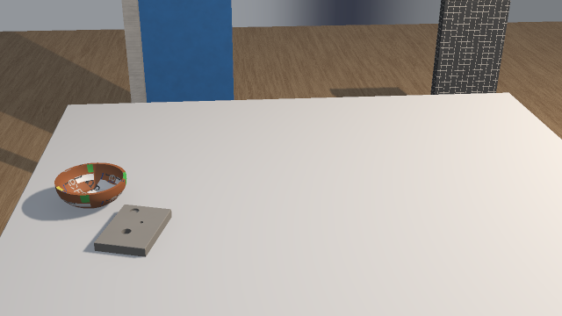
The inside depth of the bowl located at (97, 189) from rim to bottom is 3.3 centimeters.
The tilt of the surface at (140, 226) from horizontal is 1 degree.
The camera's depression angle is 26 degrees.
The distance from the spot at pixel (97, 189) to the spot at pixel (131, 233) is 15.3 centimeters.
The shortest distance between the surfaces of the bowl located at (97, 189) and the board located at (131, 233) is 1.6 centimeters.
